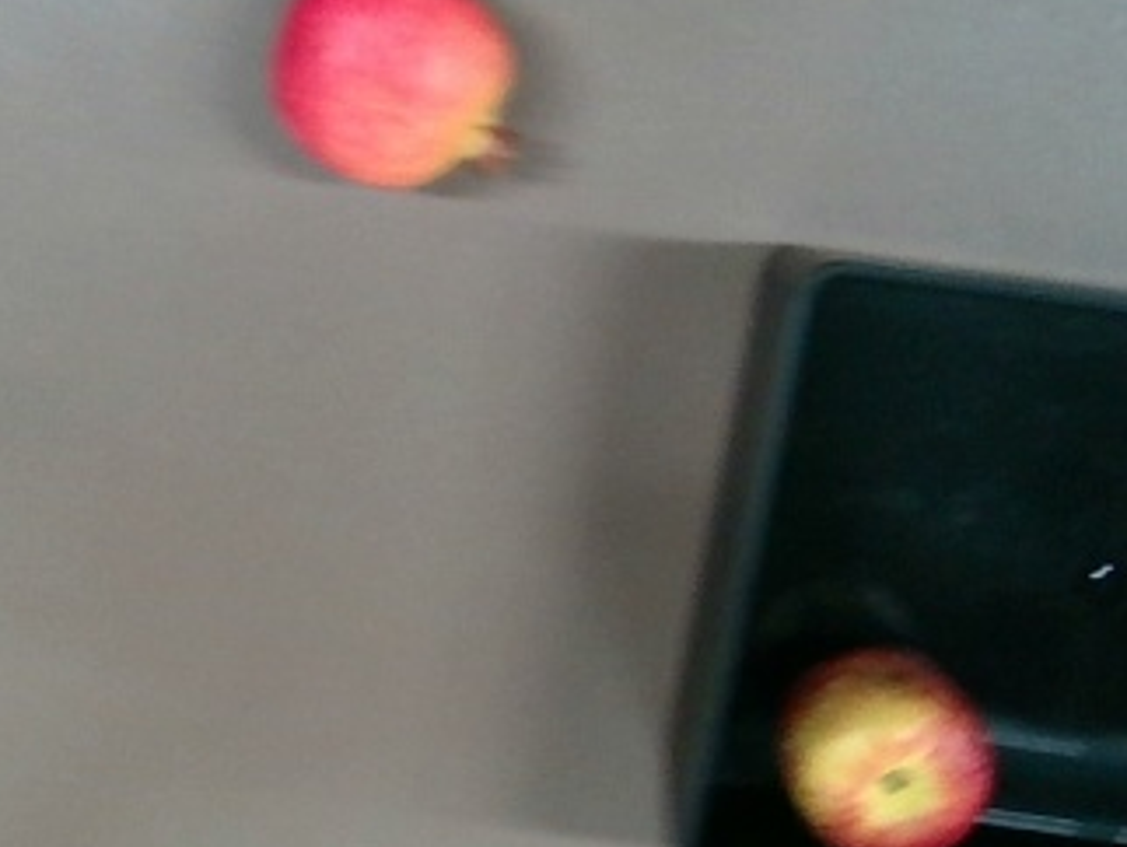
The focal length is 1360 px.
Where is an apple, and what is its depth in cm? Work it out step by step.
Pixel: (887, 750)
Opposite edges: (799, 813), (968, 701)
Size in pixels = √((968 − 799)² + (813 − 701)²) = 203 px
Real size ≈ 7.3 cm
Depth = focal length × real size / size in pixels = 1360 × 7.3 / 203 = 48.9 cm
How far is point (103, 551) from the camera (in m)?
0.558
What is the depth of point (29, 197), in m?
0.518
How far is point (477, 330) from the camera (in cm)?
51.8
